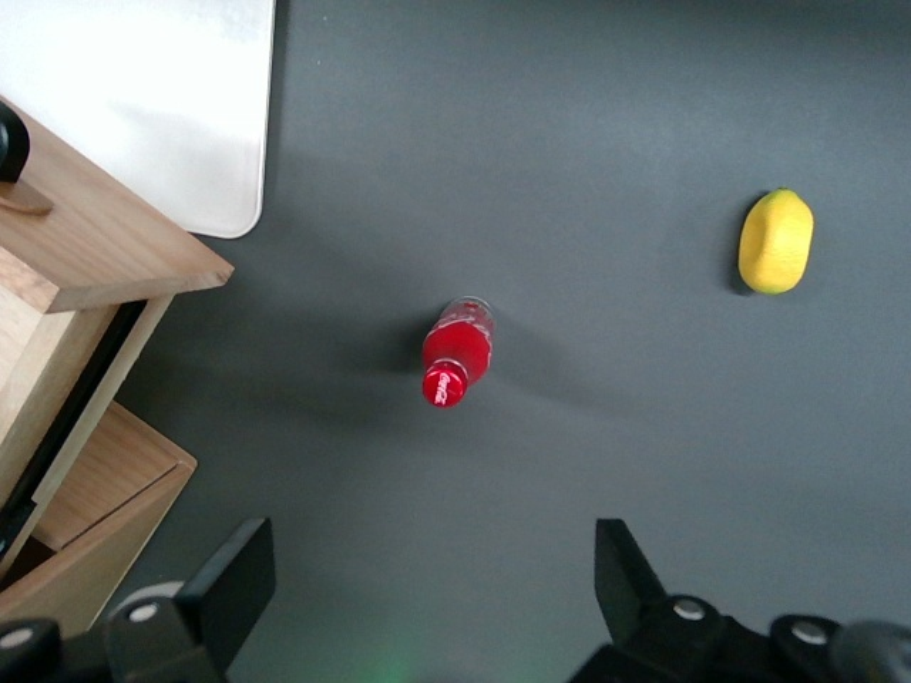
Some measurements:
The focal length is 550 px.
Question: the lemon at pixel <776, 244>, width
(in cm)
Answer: 5.8 centimeters

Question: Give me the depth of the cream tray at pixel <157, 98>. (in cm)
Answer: 50.2 centimeters

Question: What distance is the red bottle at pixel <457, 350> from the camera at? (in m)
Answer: 0.384 meters

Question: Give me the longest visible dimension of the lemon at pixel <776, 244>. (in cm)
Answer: 8.7 centimeters

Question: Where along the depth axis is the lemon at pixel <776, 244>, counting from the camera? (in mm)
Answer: 438 millimeters

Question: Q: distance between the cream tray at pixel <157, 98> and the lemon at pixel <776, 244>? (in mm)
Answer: 558 millimeters

